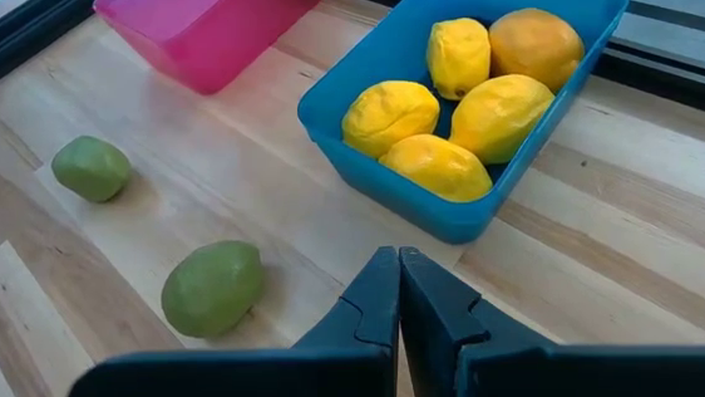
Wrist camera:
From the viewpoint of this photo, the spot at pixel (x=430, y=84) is 0.303m away.
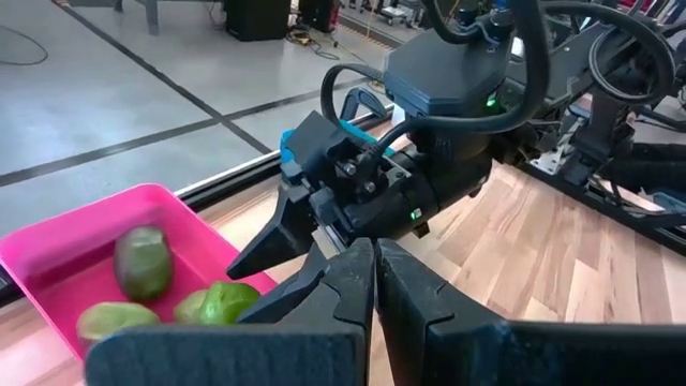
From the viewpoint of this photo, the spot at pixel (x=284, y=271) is 0.375m away.
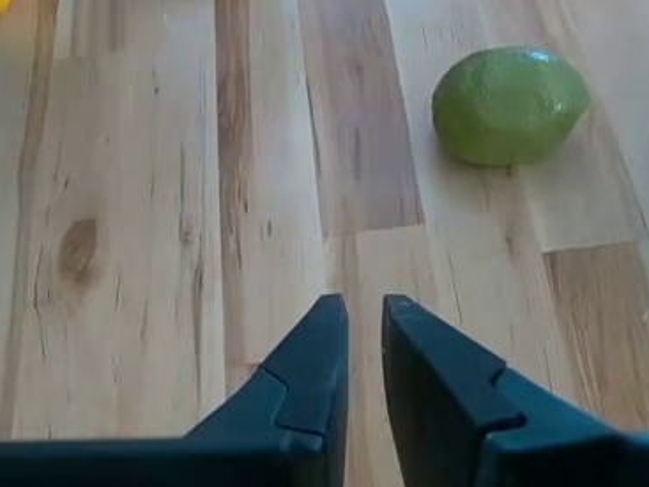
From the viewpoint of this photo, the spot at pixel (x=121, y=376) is 0.233m away.
